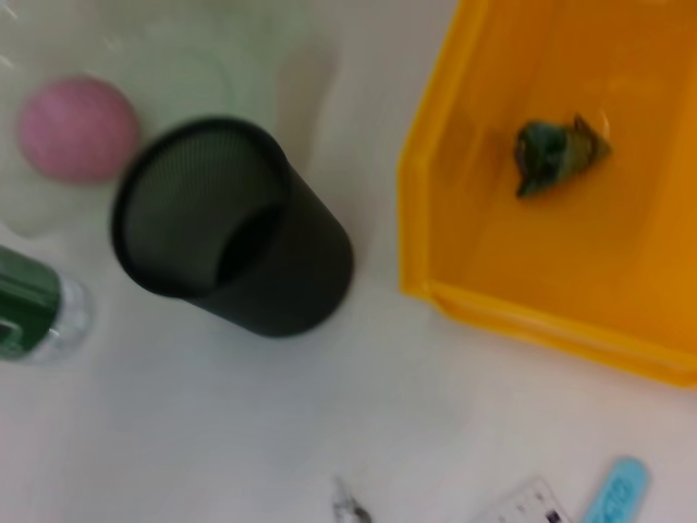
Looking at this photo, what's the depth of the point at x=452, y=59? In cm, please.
About 25.0cm.
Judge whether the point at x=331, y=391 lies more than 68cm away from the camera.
Nope.
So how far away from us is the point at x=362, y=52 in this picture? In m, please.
About 0.400m.
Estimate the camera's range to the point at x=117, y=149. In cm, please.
About 38.9cm.
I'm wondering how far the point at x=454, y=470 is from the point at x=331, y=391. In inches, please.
About 2.8in.
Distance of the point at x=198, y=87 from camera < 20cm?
Nope.
